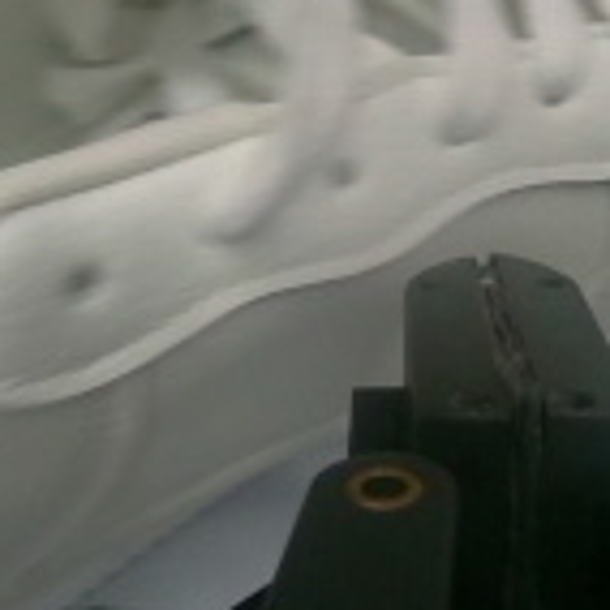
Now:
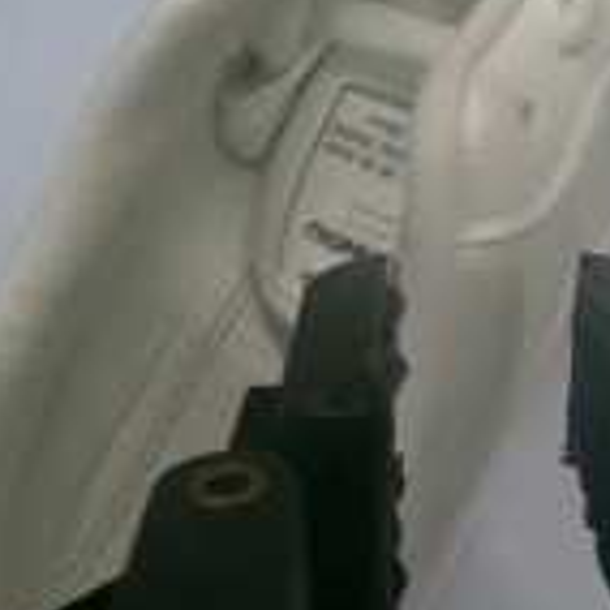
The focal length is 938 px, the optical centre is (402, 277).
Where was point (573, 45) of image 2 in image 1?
moved
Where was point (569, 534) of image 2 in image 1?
hidden
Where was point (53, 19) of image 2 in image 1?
out of view
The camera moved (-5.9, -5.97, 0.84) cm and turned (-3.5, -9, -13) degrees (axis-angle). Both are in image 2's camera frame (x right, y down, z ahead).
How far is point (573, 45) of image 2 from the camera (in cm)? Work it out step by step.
Match in image 1: it moved, so can't triangulate
Depth ≈ 14.5 cm
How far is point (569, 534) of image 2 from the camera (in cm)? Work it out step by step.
Match in image 1: hidden, so can't triangulate
Depth ≈ 19.5 cm
